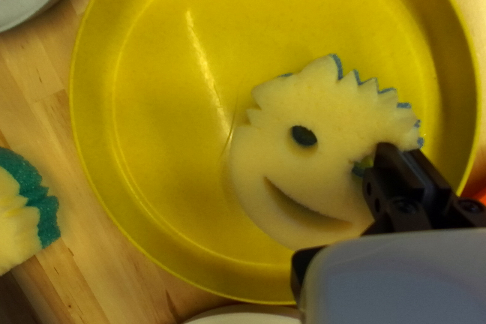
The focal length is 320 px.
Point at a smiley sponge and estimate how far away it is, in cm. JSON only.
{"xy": [18, 208], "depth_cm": 23.6}
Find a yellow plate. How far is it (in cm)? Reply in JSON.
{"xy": [174, 58], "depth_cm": 21.2}
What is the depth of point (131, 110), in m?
0.226
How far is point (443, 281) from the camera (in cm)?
6.8
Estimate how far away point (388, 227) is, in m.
0.108
